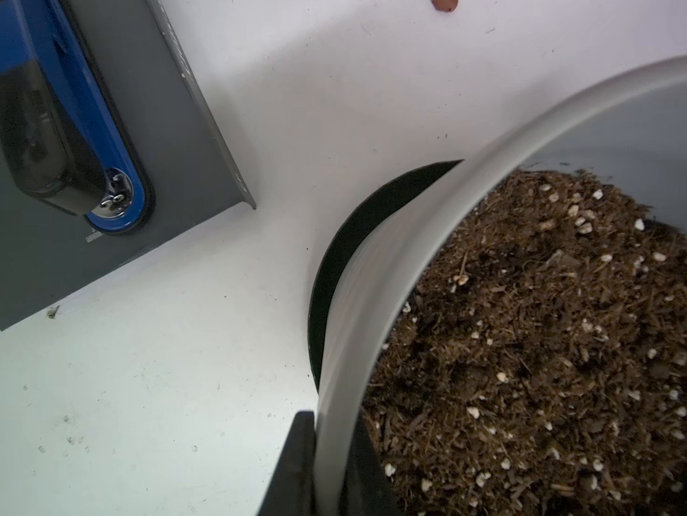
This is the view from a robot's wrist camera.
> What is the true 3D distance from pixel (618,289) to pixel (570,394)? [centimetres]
Roughly 4.5cm.
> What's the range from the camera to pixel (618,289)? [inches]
Roughly 5.3in from the viewpoint.
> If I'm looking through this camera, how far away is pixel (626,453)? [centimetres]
Close to 13.6cm.
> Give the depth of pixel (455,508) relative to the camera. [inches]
It's roughly 5.1in from the lens.
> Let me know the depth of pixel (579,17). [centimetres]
Estimated at 24.8cm.
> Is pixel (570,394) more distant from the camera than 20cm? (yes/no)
no
